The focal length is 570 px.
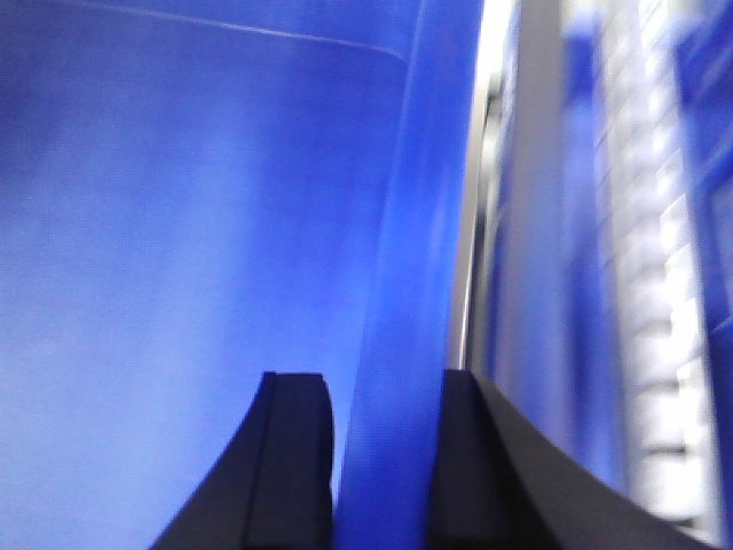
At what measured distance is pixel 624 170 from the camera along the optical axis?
415mm

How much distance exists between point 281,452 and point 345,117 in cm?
24.6

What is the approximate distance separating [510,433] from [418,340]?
0.94 inches

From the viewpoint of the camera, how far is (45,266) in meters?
0.277

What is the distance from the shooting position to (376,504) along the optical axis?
3.33 inches

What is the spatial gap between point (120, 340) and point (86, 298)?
2.9cm

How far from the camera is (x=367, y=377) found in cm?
10.1

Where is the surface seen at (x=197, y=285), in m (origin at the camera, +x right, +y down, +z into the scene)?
(-0.080, 0.014, 0.270)

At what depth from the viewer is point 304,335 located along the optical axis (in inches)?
10.47

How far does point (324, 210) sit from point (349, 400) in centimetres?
9.6

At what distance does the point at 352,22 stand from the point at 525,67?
0.530ft

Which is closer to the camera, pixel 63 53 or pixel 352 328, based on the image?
pixel 352 328

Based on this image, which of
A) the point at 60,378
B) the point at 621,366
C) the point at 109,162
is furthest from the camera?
the point at 621,366

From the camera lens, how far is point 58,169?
0.293 meters

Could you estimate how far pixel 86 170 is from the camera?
0.956 feet

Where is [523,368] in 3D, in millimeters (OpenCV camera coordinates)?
(76, 54, 273)

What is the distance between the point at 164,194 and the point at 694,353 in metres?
0.298

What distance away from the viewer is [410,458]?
0.088m

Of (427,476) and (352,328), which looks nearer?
(427,476)

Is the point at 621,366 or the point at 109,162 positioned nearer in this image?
the point at 109,162

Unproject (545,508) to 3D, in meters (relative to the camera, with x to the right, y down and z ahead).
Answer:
(0.022, 0.031, 0.069)

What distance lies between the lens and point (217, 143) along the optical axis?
29.5cm

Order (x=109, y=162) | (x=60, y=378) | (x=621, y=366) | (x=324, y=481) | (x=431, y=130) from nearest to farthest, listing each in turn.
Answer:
(x=324, y=481) < (x=431, y=130) < (x=60, y=378) < (x=109, y=162) < (x=621, y=366)
